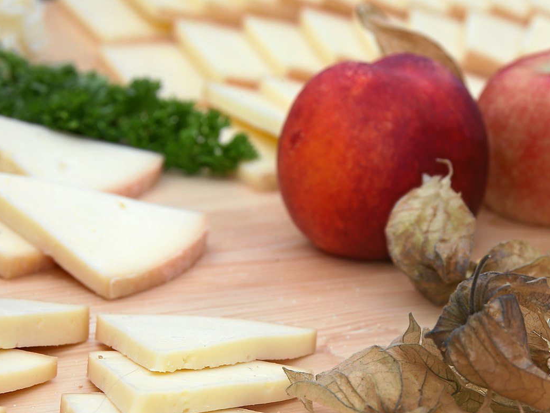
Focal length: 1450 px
### What's the range from the camera to the triangular cheese slice at x=99, y=232? No need to be exact. Reply in plain English.
Roughly 0.52 m.

### Are the camera and the dried physalis husk at x=403, y=39 less than 0.2 m apart? Write 1 for yes and 0 for no.
0

### how far the triangular cheese slice at x=99, y=232 from the dried physalis husk at x=403, y=39
No need to be exact. Reply in plain English.
Somewhere around 0.14 m.

### Can you estimate how far the point at x=426, y=131 is from the point at x=297, y=284? No need to be exact. Reply in plain English.
Somewhere around 0.07 m.

### Tell me how far into the scene the point at x=426, y=131 sits, measured from the camera. No need to be exact. Reply in plain English.
The depth is 0.52 m.

### Along the viewing direction, how far away is the point at x=308, y=303? No need to be exact. Reply in plain English.
Roughly 0.51 m.

### How far does the point at x=297, y=284 lie from the point of view of this shot? No need to be exact. Reply in plain English.
Somewhere near 0.52 m.

